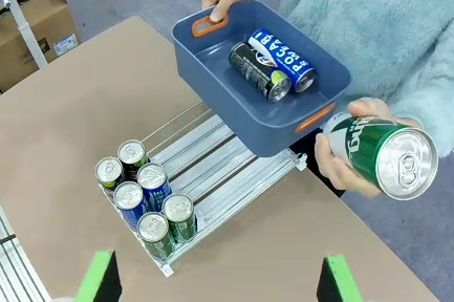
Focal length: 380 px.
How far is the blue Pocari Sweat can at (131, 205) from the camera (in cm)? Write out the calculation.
True size: about 4.7 cm
Endpoints: (121, 212), (144, 198)
Size in pixels = sqrt((144 - 121)^2 + (212 - 198)^2) = 27 px
Distance = focal length * true size / size in pixels = 380 * 4.7 / 27 = 66.1 cm
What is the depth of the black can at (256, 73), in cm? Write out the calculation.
True size: about 5.2 cm
Endpoints: (249, 82), (270, 60)
Size in pixels = sqrt((270 - 249)^2 + (82 - 60)^2) = 30 px
Distance = focal length * true size / size in pixels = 380 * 5.2 / 30 = 65.9 cm
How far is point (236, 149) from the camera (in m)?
0.83
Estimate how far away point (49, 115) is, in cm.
89.4
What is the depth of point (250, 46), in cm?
64.4
